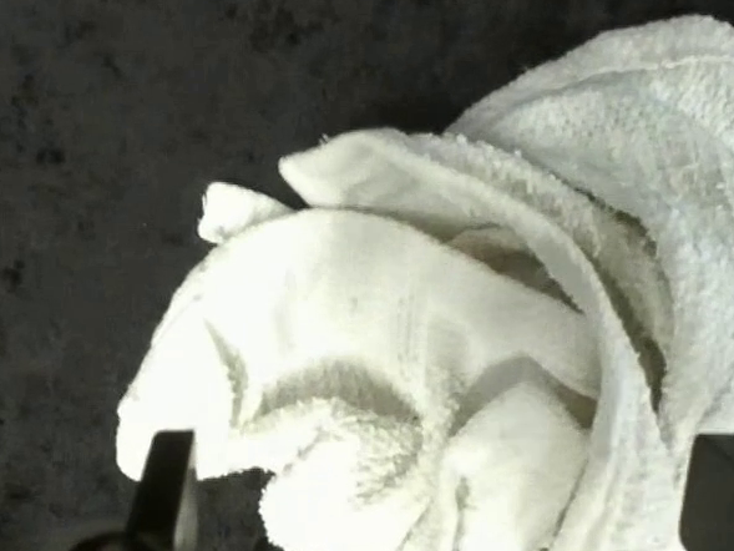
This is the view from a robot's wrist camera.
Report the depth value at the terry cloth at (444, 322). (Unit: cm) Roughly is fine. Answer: Roughly 20 cm
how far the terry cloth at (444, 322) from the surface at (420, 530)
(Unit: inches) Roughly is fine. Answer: Roughly 2 in
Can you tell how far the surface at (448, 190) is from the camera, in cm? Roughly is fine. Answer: Roughly 20 cm
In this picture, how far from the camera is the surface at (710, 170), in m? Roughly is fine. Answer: Roughly 0.20 m
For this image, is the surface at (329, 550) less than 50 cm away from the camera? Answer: Yes
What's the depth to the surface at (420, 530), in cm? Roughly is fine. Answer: Roughly 21 cm
